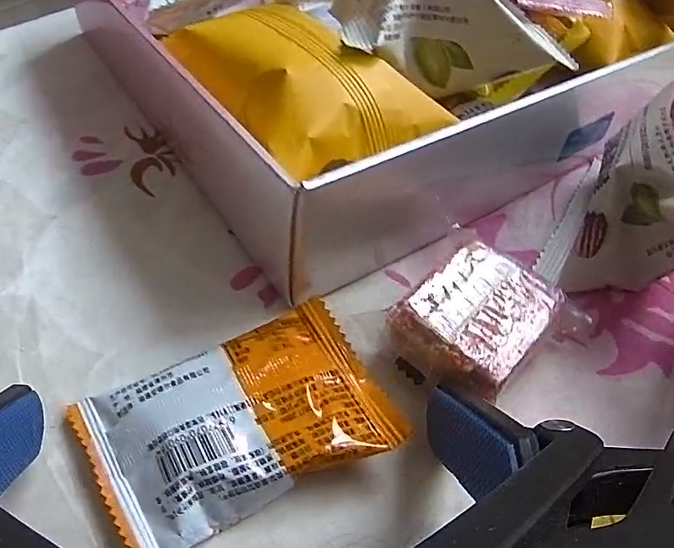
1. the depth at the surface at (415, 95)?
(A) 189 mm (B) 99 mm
(A)
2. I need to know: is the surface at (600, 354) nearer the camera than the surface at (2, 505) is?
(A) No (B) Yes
(A)
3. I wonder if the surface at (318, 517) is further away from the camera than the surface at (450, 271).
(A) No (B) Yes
(A)
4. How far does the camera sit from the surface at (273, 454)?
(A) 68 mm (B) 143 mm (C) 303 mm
(B)
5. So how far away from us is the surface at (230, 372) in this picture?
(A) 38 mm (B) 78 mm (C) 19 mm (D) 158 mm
(D)
